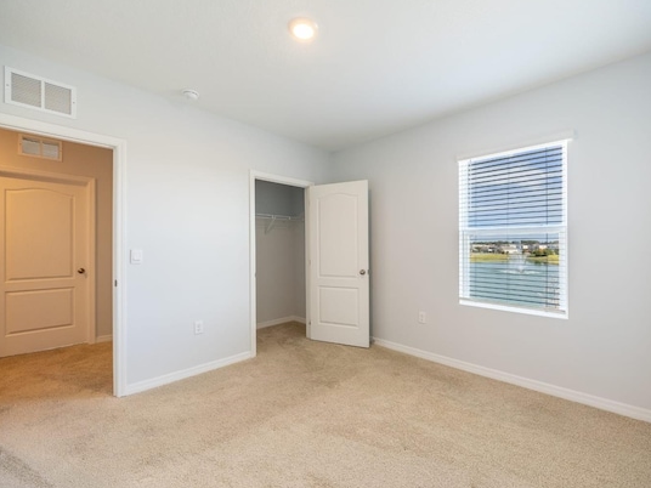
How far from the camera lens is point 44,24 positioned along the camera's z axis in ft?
6.75

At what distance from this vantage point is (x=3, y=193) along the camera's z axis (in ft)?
12.2

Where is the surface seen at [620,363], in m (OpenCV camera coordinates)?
(2.15, 0.87, 2.16)

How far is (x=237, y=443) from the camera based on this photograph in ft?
6.56

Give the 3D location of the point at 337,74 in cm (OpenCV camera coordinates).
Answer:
(10, -133, 249)

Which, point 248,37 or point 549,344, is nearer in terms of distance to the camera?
point 248,37

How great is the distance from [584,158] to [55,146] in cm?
546

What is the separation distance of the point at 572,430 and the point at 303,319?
3844 mm

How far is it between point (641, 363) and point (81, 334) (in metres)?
5.71

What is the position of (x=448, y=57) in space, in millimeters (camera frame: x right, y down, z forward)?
(886, -1328, 2213)

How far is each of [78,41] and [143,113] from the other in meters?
0.69

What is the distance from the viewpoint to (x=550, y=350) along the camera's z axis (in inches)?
97.9

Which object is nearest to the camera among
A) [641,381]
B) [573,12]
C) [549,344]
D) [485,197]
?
[573,12]

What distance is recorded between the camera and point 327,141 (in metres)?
4.06

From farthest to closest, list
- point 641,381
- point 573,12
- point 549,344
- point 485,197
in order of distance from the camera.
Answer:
1. point 485,197
2. point 549,344
3. point 641,381
4. point 573,12

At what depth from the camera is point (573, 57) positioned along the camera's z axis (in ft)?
7.05

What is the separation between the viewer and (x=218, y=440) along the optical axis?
6.71 feet

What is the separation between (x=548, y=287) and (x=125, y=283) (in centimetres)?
356

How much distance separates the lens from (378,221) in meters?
3.90

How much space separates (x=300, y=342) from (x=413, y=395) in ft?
6.01

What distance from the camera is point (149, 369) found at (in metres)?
2.87

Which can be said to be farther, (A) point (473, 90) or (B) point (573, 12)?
(A) point (473, 90)

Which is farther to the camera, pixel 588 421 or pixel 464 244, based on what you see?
pixel 464 244
